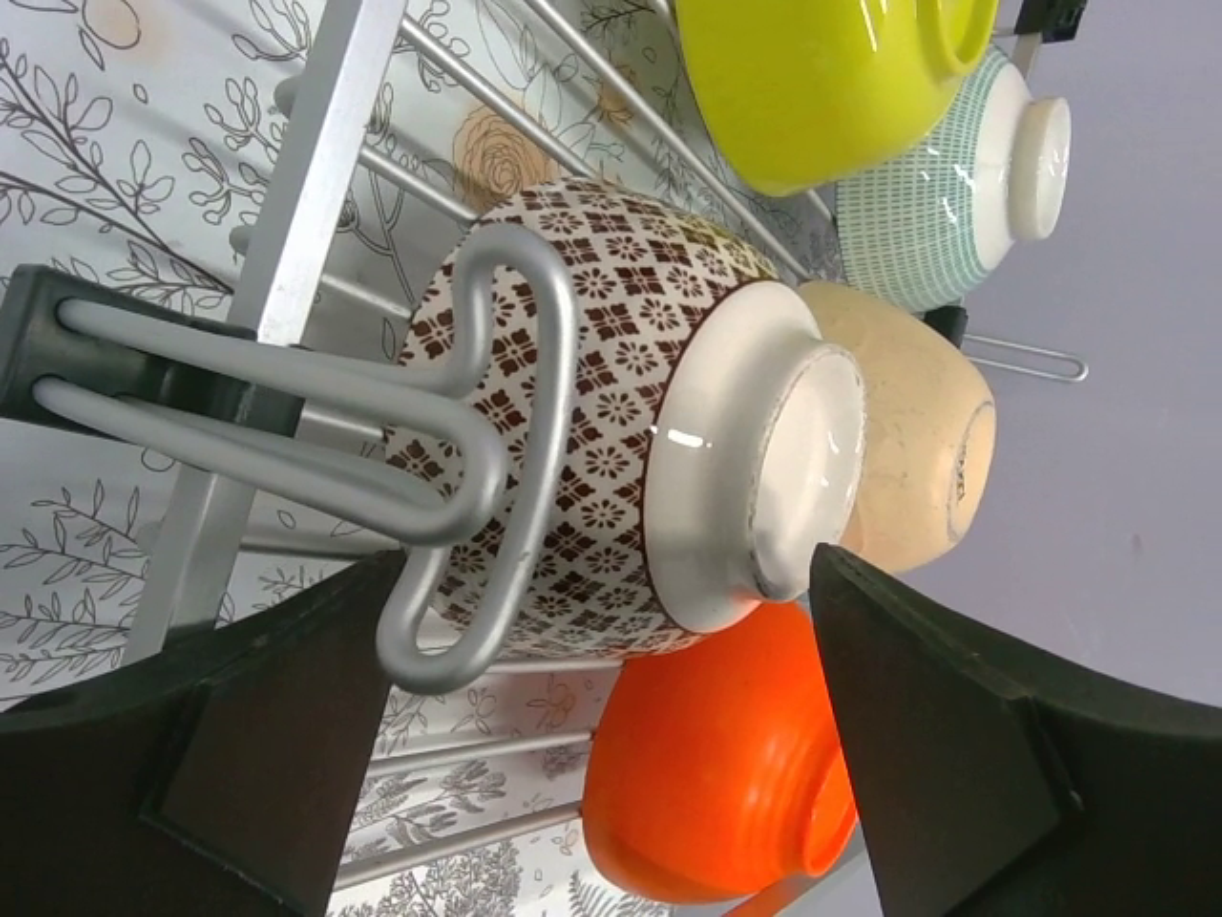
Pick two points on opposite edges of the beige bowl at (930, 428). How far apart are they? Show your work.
True span ≈ 8.7 cm
Edges: (889, 305), (933, 559)
Span in pixels = √((933 − 889)² + (559 − 305)²) = 258 px
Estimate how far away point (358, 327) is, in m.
0.182
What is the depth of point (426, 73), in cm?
18.2
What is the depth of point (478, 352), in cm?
8.2
